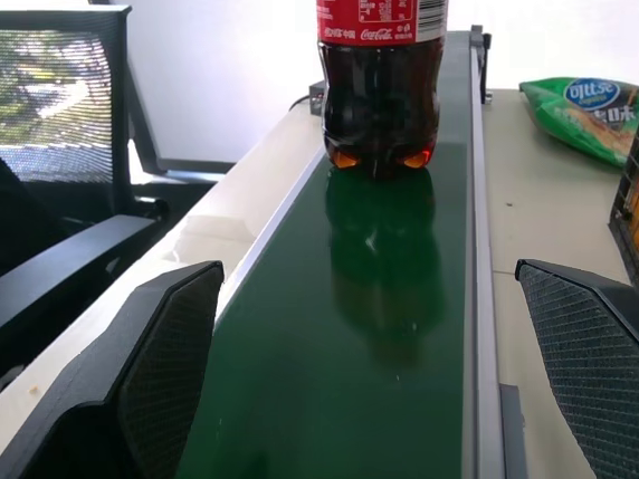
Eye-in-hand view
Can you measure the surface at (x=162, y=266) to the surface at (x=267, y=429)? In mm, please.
211 millimeters

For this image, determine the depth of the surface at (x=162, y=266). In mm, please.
295 millimeters

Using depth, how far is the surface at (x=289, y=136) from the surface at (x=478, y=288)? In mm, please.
357 millimeters

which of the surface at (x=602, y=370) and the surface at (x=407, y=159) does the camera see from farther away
The surface at (x=407, y=159)

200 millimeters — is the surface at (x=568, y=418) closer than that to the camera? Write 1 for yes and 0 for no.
1

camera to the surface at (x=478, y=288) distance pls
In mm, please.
148 millimeters

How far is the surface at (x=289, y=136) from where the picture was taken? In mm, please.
471 millimeters

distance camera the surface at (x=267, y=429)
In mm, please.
107 millimeters

